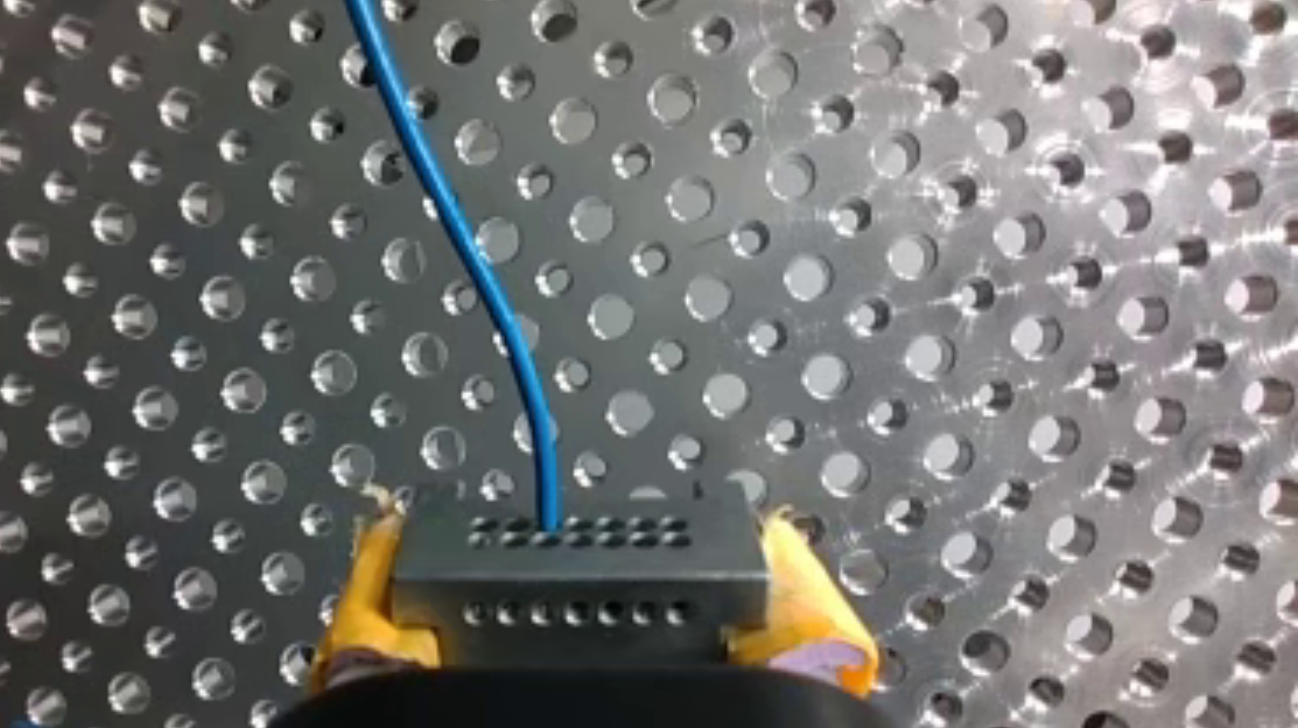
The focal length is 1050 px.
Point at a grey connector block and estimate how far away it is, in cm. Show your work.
Pixel: (614, 593)
Endpoints: (393, 576), (767, 581)
Apparent span = √((767 - 393)² + (581 - 576)²) = 374 px
True span ≈ 4.0 cm
Depth = focal length × true span / apparent span = 1050 × 4.0 / 374 = 11.2 cm
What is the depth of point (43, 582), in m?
0.234
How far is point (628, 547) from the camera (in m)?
0.115
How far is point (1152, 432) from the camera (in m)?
0.206
